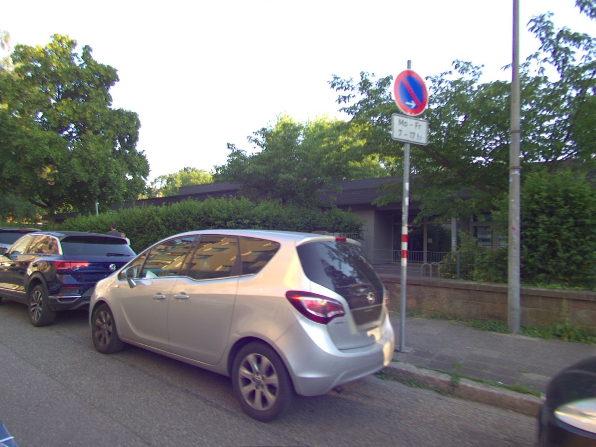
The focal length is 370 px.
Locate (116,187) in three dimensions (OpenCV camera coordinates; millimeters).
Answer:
(-9532, -1838, 18873)

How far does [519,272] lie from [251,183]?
976 cm

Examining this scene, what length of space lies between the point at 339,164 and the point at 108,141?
44.7 feet

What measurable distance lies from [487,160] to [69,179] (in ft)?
57.3

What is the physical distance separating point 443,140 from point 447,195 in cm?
290

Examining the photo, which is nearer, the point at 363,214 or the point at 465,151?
the point at 465,151

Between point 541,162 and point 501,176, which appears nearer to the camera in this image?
point 541,162

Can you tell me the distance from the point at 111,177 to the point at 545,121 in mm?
18338

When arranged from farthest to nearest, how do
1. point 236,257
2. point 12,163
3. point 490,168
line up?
1. point 12,163
2. point 490,168
3. point 236,257

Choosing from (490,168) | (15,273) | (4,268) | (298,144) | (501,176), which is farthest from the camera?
(298,144)

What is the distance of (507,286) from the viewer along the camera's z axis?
21.5ft

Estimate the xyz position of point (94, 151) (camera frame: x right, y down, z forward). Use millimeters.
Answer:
(-10143, -3520, 17850)

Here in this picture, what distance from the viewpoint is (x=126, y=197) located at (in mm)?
22273

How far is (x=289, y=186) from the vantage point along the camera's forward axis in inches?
527

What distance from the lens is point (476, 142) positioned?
9511mm

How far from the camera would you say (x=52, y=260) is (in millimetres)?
5683

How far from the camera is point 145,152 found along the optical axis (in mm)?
26240

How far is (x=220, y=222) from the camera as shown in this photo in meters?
10.8

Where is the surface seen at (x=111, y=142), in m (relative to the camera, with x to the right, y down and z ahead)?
(-10.23, -4.31, 19.69)

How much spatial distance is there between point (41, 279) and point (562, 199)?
8.35m

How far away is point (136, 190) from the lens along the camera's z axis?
75.0 ft

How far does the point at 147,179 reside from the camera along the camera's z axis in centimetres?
2585

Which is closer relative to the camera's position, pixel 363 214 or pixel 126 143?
pixel 363 214
